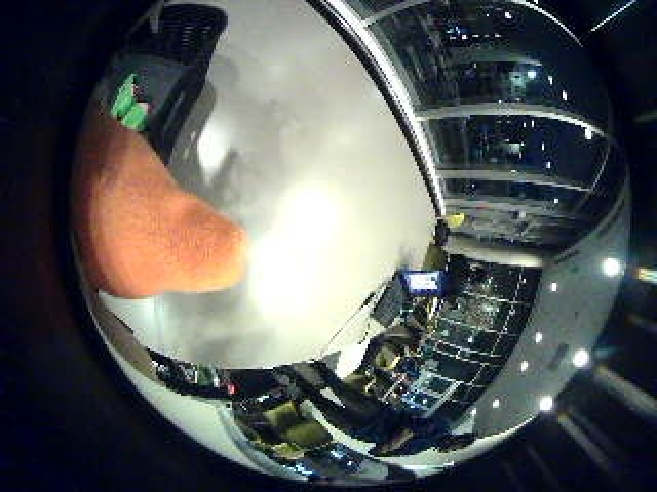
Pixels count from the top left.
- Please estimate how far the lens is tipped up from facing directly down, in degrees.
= 44
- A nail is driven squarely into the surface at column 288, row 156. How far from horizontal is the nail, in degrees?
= 90
